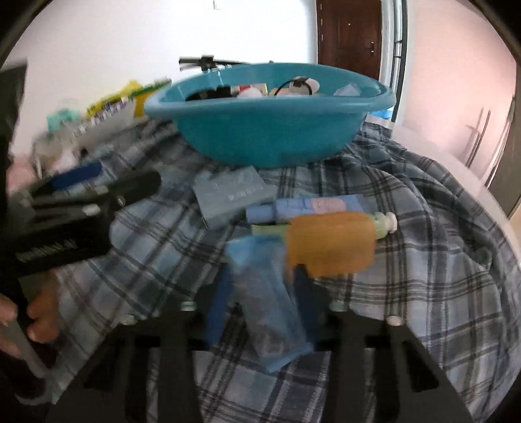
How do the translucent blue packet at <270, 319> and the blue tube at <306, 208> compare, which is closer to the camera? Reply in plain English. Measured from the camera, the closer of the translucent blue packet at <270, 319> and the blue tube at <306, 208> is the translucent blue packet.
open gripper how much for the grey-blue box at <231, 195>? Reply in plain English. The estimated width of the grey-blue box at <231, 195> is 6.2 centimetres.
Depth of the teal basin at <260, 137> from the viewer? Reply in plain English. The teal basin at <260, 137> is at a depth of 16.8 centimetres.
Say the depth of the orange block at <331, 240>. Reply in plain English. From where the picture was taken, the orange block at <331, 240> is about 11.6 centimetres away.
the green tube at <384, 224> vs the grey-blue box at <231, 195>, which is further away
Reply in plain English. Of the two, the green tube at <384, 224> and the grey-blue box at <231, 195>, the farther is the grey-blue box.
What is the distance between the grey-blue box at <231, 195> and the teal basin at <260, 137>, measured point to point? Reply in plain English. As the crow flies, the grey-blue box at <231, 195> to the teal basin at <260, 137> is 5.8 centimetres.
